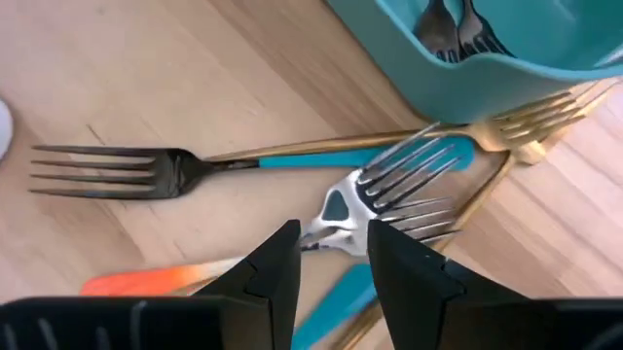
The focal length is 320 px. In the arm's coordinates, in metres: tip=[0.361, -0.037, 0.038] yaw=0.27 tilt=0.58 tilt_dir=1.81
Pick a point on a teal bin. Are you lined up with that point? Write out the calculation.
Teal bin: at (563, 34)
Spot straight below the gripper: (330, 235)
Gap right in the picture ≈ 0.134 m
Gap up in the picture ≈ 0.114 m
Picture right, in the arm's axes = (cos(yaw), sin(yaw)) = (cos(0.27), sin(0.27)) = (0.964, 0.267)
Picture up, in the arm's axes = (-sin(yaw), cos(yaw)) = (-0.267, 0.964)
Move = gap right × picture right + gap up × picture up = 0.134 × (0.964, 0.267) + 0.114 × (-0.267, 0.964) = (0.099, 0.146) m
Goal = tip + move = (0.361, -0.037) + (0.099, 0.146) = (0.460, 0.109) m
Distance to move = √(0.099² + 0.146²) = 0.176 m
Lined up (within 0.02 m)? 0.176 ≥ 0.02, so no
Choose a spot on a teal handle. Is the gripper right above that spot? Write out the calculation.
Teal handle: at (351, 296)
Spot straight below the gripper: (330, 235)
Gap right in the picture ≈ 0.010 m
Gap up in the picture ≈ -0.028 m
Picture right, in the arm's axes = (cos(yaw), sin(yaw)) = (cos(0.27), sin(0.27)) = (0.964, 0.267)
Picture up, in the arm's axes = (-sin(yaw), cos(yaw)) = (-0.267, 0.964)
Move = gap right × picture right + gap up × picture up = 0.010 × (0.964, 0.267) + (-0.028) × (-0.267, 0.964) = (0.017, -0.024) m
Goal = tip + move = (0.361, -0.037) + (0.017, -0.024) = (0.378, -0.061) m
Distance to move = √(0.017² + (-0.024)²) = 0.029 m
Lined up (within 0.02 m)? 0.029 ≥ 0.02, so no
